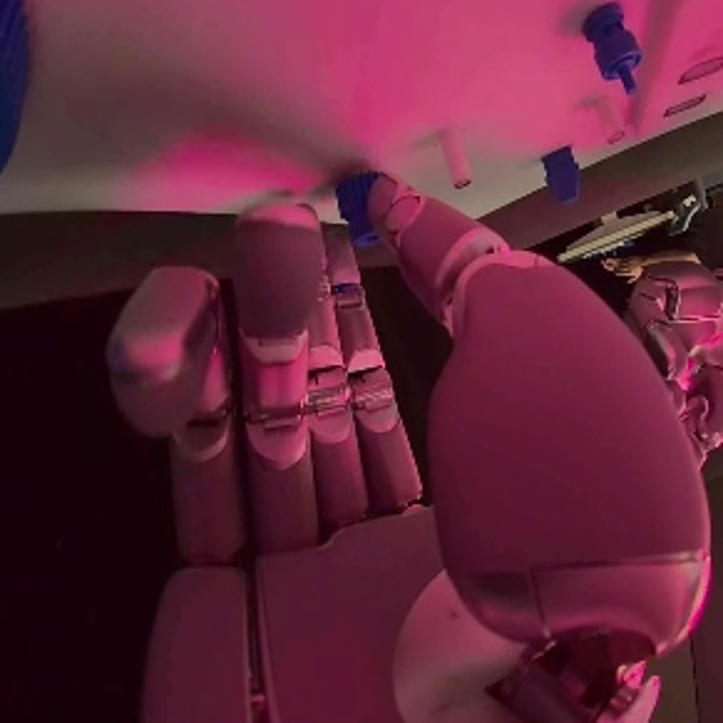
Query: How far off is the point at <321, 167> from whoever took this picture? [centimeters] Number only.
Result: 11.6
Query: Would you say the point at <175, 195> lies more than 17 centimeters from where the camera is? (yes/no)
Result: no
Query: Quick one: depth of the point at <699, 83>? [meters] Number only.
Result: 0.073
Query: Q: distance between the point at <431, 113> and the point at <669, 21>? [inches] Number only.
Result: 3.3
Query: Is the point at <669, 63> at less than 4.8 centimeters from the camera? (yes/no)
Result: no
